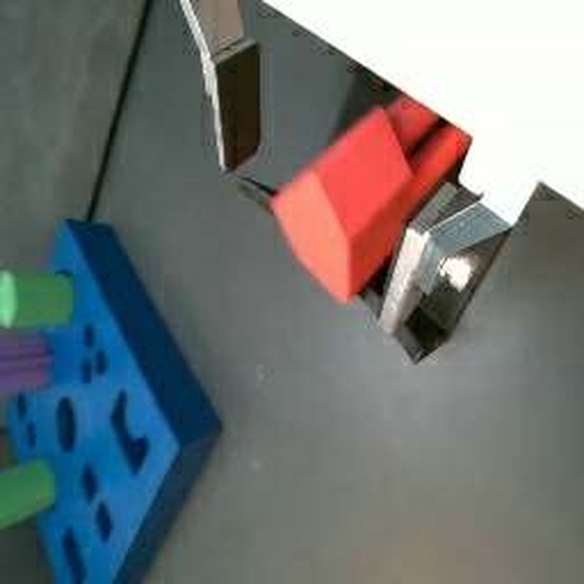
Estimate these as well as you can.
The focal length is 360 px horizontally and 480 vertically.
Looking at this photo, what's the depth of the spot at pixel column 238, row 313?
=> 302 millimetres
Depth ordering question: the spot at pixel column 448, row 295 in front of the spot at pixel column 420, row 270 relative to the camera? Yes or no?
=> no
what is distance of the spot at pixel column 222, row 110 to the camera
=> 153 millimetres
